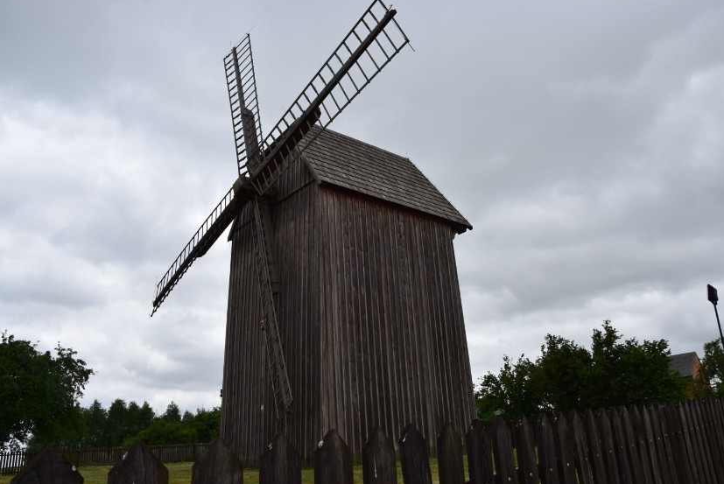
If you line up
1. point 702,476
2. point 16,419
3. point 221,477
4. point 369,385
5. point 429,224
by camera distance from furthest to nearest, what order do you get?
1. point 16,419
2. point 429,224
3. point 369,385
4. point 702,476
5. point 221,477

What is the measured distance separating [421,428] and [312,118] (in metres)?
7.96

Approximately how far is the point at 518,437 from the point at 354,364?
28.0 feet

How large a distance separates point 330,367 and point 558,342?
15.3 metres

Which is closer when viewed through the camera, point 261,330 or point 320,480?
point 320,480

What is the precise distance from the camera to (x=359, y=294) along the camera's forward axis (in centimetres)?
1285

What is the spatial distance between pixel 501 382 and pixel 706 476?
19682mm

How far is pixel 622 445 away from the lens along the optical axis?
4.76 metres

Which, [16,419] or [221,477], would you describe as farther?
[16,419]

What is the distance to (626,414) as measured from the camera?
4942 millimetres

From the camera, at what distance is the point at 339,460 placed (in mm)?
2417

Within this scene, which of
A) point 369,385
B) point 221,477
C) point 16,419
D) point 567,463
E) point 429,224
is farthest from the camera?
point 16,419

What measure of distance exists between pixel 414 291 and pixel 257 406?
4.96m

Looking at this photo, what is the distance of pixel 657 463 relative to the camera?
5.26 meters

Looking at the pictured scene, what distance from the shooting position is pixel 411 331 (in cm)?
1363

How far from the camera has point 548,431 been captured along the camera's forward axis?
12.9 ft

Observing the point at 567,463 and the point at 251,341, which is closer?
the point at 567,463

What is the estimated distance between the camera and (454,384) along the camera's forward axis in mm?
14133

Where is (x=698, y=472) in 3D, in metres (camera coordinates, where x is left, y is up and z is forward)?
(-3.81, -2.61, 6.12)

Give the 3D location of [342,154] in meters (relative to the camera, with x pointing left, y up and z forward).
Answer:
(0.56, 2.52, 15.40)

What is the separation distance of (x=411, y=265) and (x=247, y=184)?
4981mm

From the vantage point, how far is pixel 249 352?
14.2 metres

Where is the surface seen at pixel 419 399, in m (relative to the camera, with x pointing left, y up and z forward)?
(-1.40, -3.83, 13.05)
